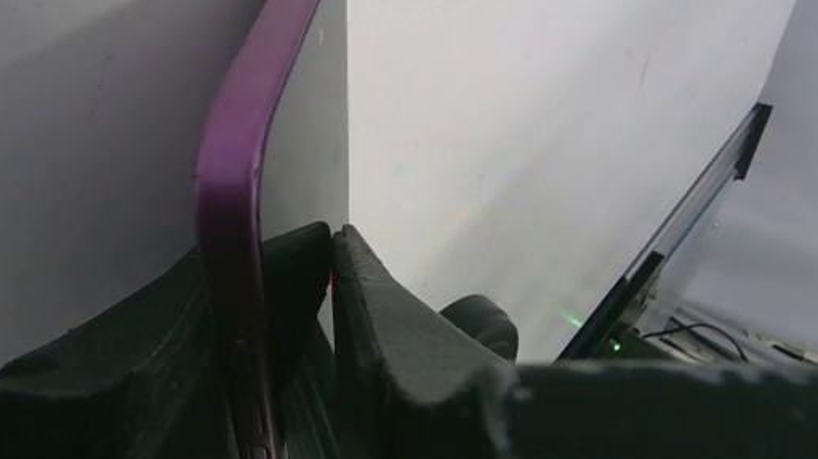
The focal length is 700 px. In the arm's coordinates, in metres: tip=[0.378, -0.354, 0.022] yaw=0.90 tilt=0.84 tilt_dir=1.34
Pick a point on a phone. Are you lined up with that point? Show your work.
Phone: at (284, 119)
Where the gripper would land if it went straight down: (255, 210)
Offset right in the image ~ -0.025 m (measured in the arm's xy plane; from this camera angle, the point appears right of the landing spot)
Offset up in the image ~ 0.049 m
Image right, in the arm's axes = (cos(yaw), sin(yaw)) = (cos(0.90), sin(0.90)) = (0.622, 0.783)
Image up, in the arm's axes = (-sin(yaw), cos(yaw)) = (-0.783, 0.622)
Move = offset right * image right + offset up * image up = -0.025 * (0.622, 0.783) + 0.049 * (-0.783, 0.622) = (-0.054, 0.011) m
Goal = tip + move = (0.378, -0.354) + (-0.054, 0.011) = (0.324, -0.343) m
Distance to move = sqrt((-0.054)**2 + 0.011**2) = 0.055 m
Lined up (within 0.02 m)? 0.055 >= 0.02, so no
